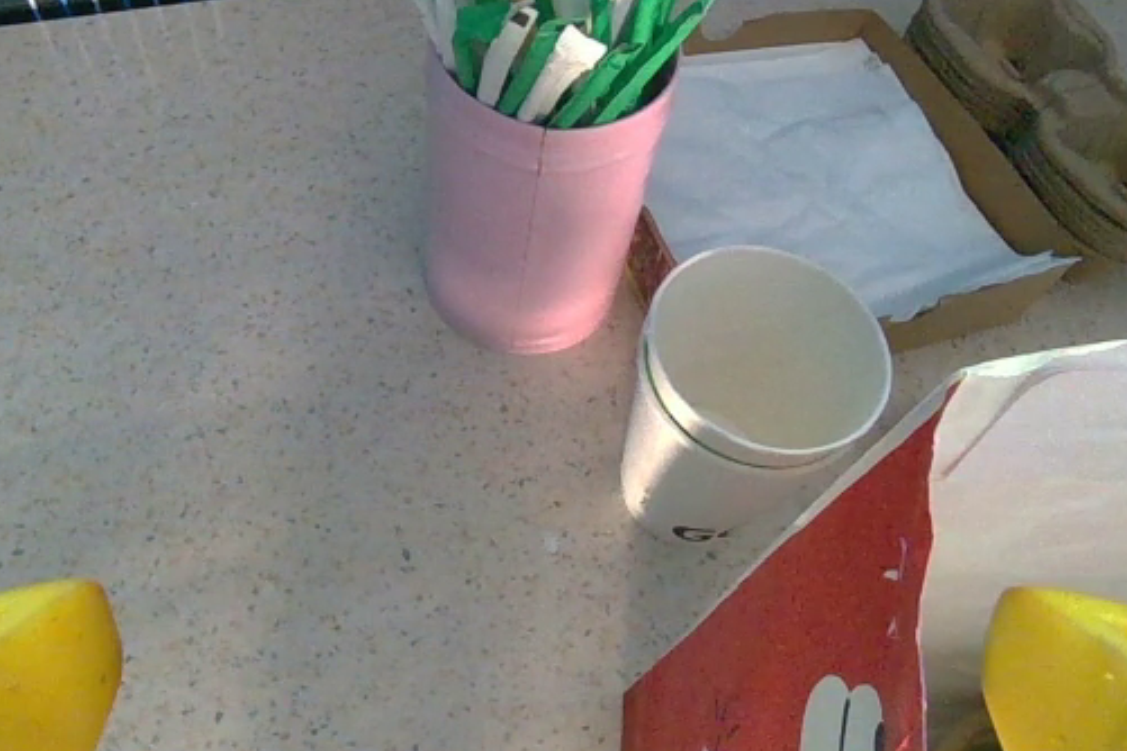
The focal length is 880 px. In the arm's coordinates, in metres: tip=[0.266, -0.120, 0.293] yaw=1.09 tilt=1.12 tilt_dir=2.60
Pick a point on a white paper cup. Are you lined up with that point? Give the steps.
White paper cup: pixel (756, 381)
Where the gripper would land if lowered vertically: below the image
Error right in the image ≈ 0.116 m
Error up in the image ≈ 0.175 m
Image right, in the arm's axes = (cos(yaw), sin(yaw)) = (cos(1.09), sin(1.09)) = (0.462, 0.887)
Image up, in the arm's axes = (-sin(yaw), cos(yaw)) = (-0.887, 0.462)
Move = error right × image right + error up × image up = 0.116 × (0.462, 0.887) + 0.175 × (-0.887, 0.462) = (-0.102, 0.184) m
Target = tip + move = (0.266, -0.120) + (-0.102, 0.184) = (0.164, 0.064) m
Length of the move = √((-0.102)² + 0.184²) = 0.210 m
Lined up (within 0.02 m)? 0.210 ≥ 0.02, so no
